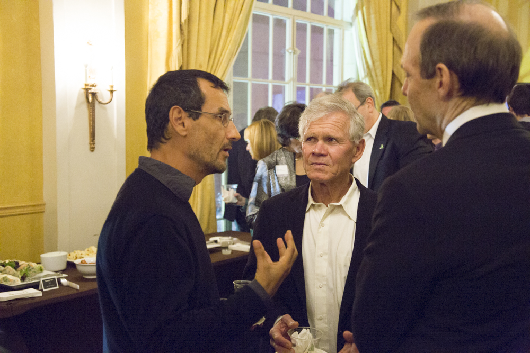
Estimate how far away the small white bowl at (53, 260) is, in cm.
246.1
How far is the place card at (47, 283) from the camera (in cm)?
214.8
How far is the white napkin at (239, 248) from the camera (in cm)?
307.6
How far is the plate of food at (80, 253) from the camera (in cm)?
263.7
